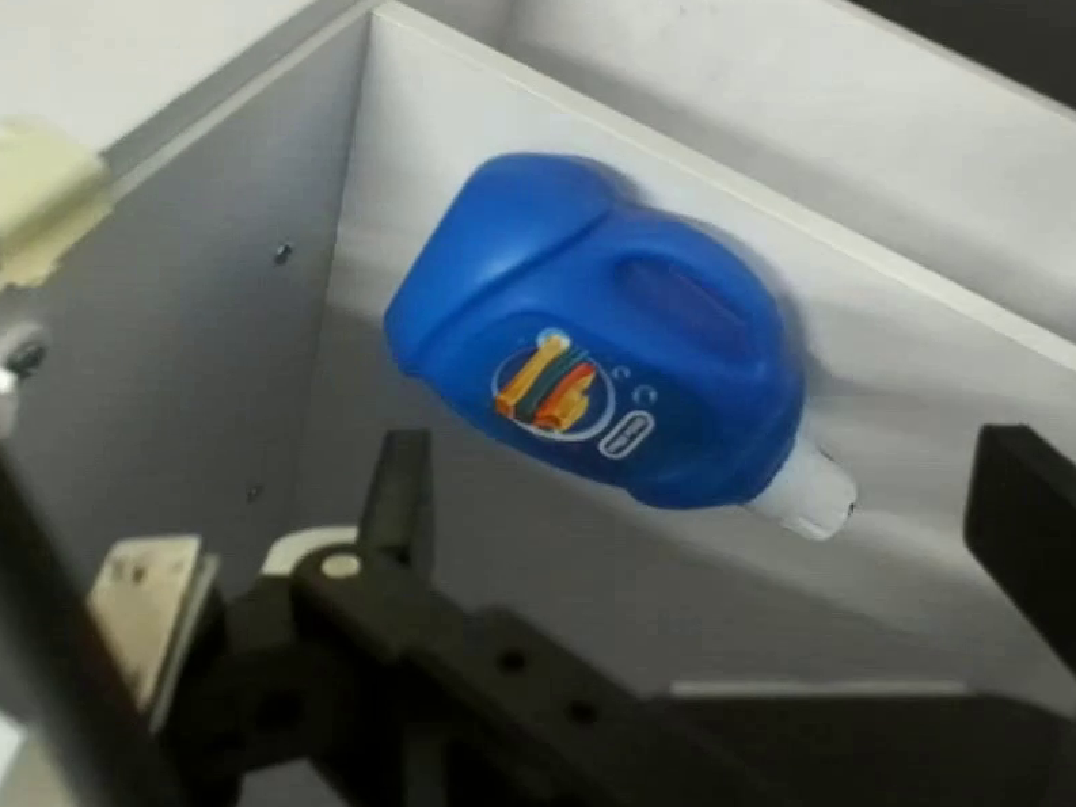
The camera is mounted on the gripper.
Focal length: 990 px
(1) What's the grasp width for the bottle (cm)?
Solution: A grasp on the bottle requires a jaw opening of about 6.9 cm.
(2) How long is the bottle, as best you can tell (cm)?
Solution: Lengthwise, the bottle comes in at around 13.3 cm.
